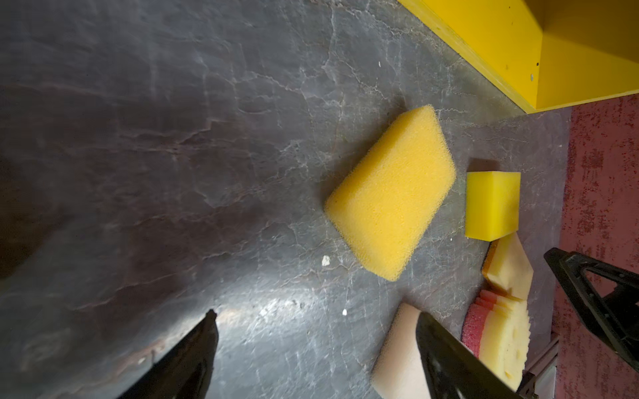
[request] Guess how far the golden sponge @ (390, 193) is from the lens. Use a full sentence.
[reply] The golden sponge @ (390, 193) has a depth from the camera of 15.2 cm.
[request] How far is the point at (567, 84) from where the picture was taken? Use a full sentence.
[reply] The point at (567, 84) appears at a camera distance of 31.4 cm.
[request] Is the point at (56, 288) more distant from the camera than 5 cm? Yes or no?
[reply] yes
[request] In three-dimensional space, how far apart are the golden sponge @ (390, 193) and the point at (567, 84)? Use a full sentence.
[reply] Measured in 3D, the distance from the golden sponge @ (390, 193) to the point at (567, 84) is 37.1 cm.
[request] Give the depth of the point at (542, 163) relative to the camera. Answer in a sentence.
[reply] The distance between the camera and the point at (542, 163) comes out to 40.8 cm.
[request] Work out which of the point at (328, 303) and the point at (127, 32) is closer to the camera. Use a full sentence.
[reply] Depth-wise, of the point at (328, 303) and the point at (127, 32), the nearer is the point at (127, 32).
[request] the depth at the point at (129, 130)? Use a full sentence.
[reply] The distance between the lens and the point at (129, 130) is 9.8 cm.
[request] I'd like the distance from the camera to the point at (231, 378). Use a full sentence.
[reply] Seen from the camera, the point at (231, 378) lies at a depth of 12.7 cm.
